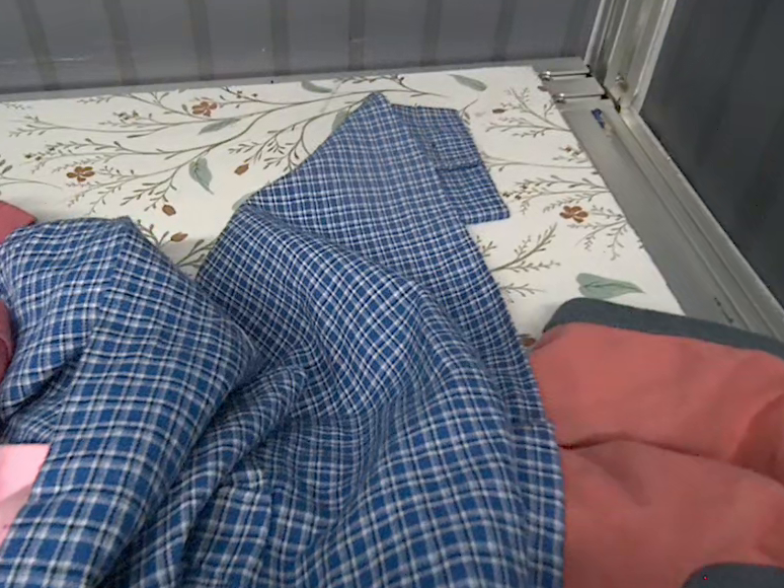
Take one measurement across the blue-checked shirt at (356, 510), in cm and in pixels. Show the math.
Actual size ≈ 13.7 cm
Edge pixels: (24, 510), (562, 511)
Size in pixels = √((562 − 24)² + (511 − 510)²) = 538 px
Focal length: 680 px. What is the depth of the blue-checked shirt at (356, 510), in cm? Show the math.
Distance from the camera = focal length × actual size ÷ size in pixels = 680 × 13.7 ÷ 538 = 17.3 cm
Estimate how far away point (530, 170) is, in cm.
40.7
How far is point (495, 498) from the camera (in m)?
0.170
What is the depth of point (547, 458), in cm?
20.2
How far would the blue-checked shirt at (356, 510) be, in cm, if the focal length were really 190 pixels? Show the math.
Distance from the camera = focal length × actual size ÷ size in pixels = 190 × 13.7 ÷ 538 = 4.8 cm
